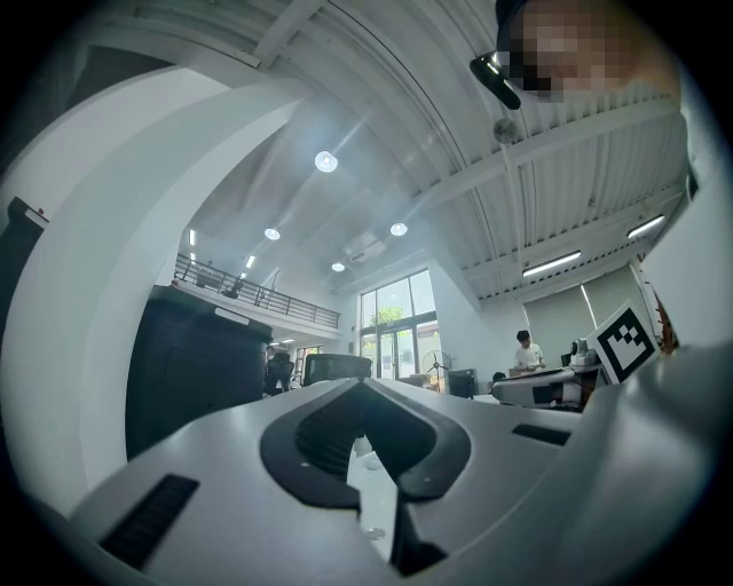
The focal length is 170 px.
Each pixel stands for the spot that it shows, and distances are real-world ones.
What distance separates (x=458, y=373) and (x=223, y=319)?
436.2 centimetres

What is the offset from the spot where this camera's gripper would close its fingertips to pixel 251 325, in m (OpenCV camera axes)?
(-0.412, 0.061, 0.436)

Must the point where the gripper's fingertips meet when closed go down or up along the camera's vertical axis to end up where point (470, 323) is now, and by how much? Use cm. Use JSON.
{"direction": "down", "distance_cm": 78.3}

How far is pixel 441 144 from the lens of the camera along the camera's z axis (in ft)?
3.903

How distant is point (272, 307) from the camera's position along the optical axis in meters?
5.944

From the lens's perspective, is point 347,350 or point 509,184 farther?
point 347,350

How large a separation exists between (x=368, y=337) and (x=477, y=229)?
581.3 cm

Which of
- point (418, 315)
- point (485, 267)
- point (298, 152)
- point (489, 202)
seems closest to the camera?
point (489, 202)

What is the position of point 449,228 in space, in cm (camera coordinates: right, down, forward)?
(113.9, -88.2, 211.3)

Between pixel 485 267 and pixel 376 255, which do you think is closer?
pixel 485 267

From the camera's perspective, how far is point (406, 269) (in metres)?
6.652

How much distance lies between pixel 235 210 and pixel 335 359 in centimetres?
652.4

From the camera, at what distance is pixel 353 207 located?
14.972ft

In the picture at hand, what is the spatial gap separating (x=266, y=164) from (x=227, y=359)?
5.406 metres

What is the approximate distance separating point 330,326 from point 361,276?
2629 millimetres

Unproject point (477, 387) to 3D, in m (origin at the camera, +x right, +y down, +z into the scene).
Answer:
(2.871, 2.413, 3.658)

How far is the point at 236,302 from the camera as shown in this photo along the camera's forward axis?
4.952 m

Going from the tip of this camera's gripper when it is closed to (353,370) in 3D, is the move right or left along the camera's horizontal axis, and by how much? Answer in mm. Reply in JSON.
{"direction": "left", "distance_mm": 90}

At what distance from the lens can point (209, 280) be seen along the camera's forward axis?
444.1cm

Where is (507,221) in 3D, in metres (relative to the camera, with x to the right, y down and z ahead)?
(1.994, -1.010, 1.904)

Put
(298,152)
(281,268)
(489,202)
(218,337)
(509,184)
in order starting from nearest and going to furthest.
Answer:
(218,337) → (509,184) → (489,202) → (298,152) → (281,268)

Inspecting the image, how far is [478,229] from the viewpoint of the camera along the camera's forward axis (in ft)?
6.869

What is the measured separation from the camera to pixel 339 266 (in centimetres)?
688.5

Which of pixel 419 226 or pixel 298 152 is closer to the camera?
pixel 419 226

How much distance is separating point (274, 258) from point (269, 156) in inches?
144.79

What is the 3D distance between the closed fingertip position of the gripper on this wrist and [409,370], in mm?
6081

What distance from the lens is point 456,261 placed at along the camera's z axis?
2788mm
